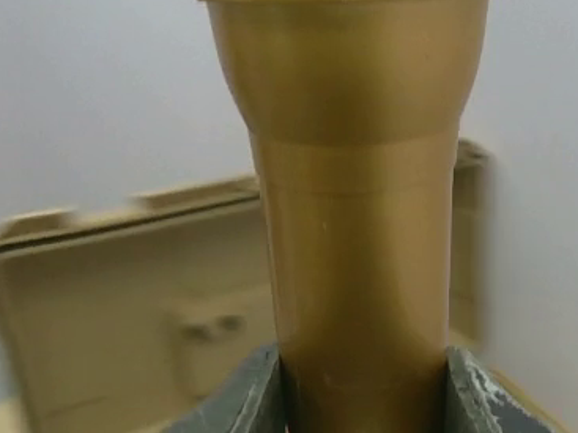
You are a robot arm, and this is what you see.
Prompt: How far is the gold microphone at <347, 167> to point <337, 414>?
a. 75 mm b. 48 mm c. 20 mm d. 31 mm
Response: b

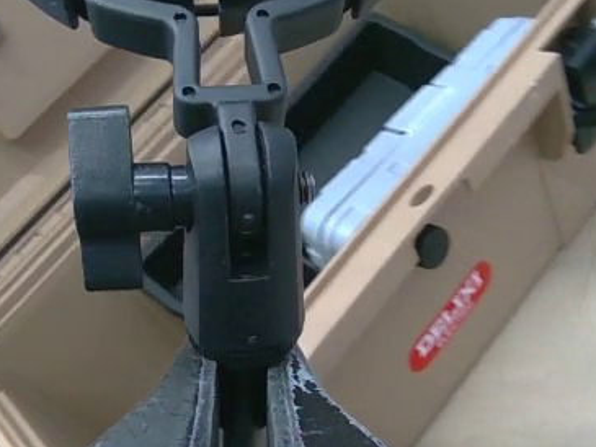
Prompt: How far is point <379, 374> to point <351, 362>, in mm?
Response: 31 mm

